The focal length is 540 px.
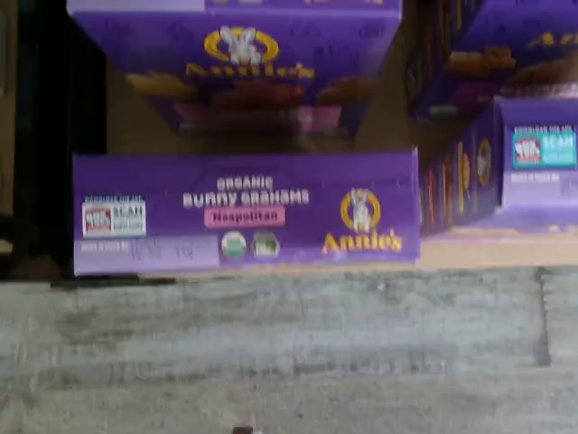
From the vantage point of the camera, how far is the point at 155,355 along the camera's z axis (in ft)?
1.58

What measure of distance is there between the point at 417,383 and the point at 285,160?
1.046 feet

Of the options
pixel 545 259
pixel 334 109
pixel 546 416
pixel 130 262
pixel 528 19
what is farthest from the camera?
pixel 546 416

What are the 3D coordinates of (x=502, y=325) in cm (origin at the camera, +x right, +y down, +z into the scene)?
(17.7, 8.5, 47.2)

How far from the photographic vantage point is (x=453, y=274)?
479 millimetres

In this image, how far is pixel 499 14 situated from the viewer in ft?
0.85

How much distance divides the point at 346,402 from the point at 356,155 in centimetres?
31.0

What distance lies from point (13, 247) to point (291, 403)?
0.868ft

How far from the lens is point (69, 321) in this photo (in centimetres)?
48.9

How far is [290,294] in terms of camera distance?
48.3 centimetres

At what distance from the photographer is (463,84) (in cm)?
34.6

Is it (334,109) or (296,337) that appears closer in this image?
(334,109)

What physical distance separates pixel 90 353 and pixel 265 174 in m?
0.34

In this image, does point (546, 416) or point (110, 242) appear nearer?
point (110, 242)

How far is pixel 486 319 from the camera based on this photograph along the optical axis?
18.62 inches

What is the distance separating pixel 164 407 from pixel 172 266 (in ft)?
1.00

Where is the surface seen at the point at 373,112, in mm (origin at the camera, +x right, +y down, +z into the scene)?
(60, -89, 425)

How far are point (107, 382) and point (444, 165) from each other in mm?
350

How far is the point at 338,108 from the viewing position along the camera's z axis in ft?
1.13

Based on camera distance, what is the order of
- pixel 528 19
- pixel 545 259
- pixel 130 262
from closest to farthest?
pixel 130 262, pixel 528 19, pixel 545 259

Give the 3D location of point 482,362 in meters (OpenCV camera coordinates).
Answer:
(0.159, 0.116, 0.469)

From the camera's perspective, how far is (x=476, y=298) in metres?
0.48

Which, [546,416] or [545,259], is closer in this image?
[545,259]
